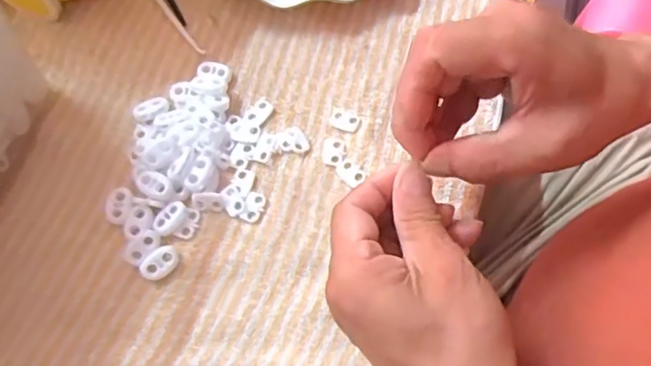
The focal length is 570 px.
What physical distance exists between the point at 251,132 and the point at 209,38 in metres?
0.080

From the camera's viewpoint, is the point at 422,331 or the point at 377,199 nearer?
the point at 422,331

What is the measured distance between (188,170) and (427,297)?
0.575 feet

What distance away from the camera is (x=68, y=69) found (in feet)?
1.289

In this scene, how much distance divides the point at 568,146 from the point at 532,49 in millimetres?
50

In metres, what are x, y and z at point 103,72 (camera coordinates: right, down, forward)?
(-0.145, -0.073, 0.390)

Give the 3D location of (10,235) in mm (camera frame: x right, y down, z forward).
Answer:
(-190, 32, 362)

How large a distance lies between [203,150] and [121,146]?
0.059 metres

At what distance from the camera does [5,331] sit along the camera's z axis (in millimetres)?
341

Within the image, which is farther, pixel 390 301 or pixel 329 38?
pixel 329 38

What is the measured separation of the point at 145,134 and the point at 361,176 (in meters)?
0.138

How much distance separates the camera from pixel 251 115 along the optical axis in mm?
371

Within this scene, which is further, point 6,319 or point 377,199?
point 6,319

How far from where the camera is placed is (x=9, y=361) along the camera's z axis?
33.4 cm

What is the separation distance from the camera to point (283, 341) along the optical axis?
323 millimetres

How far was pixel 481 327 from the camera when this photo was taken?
234mm

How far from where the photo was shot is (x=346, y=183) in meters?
0.352

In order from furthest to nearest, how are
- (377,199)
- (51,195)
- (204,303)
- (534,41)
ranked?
1. (51,195)
2. (204,303)
3. (377,199)
4. (534,41)

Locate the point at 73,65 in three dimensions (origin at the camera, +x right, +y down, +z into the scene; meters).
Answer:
(-0.166, -0.078, 0.393)

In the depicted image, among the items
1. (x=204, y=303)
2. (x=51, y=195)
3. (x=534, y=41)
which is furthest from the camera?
(x=51, y=195)

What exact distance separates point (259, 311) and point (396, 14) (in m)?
0.218

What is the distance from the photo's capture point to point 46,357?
13.09 inches

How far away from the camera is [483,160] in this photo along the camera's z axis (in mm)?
256
